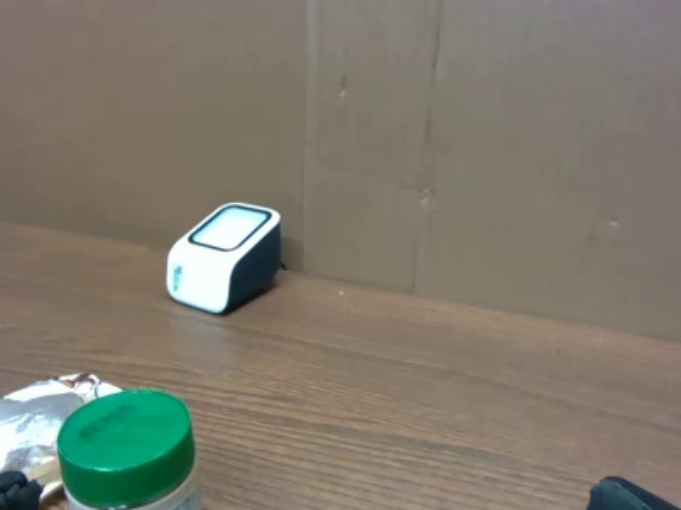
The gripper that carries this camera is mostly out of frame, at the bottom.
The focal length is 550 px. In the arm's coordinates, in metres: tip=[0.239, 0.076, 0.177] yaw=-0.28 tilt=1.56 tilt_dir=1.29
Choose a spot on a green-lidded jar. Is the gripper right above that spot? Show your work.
Green-lidded jar: at (125, 446)
Spot straight below the gripper: below the picture
Error right in the picture ~ -0.095 m
Error up in the picture ~ 0.138 m
Picture right, in the arm's axes = (cos(yaw), sin(yaw)) = (cos(-0.28), sin(-0.28)) = (0.961, -0.276)
Picture up, in the arm's axes = (-sin(yaw), cos(yaw)) = (0.276, 0.961)
Move = error right * picture right + error up * picture up = -0.095 * (0.961, -0.276) + 0.138 * (0.276, 0.961) = (-0.053, 0.159) m
New position = tip + move = (0.239, 0.076) + (-0.053, 0.159) = (0.186, 0.235) m
Length of the move = sqrt((-0.053)**2 + 0.159**2) = 0.168 m
Lined up (within 0.02 m)? 0.168 >= 0.02, so no
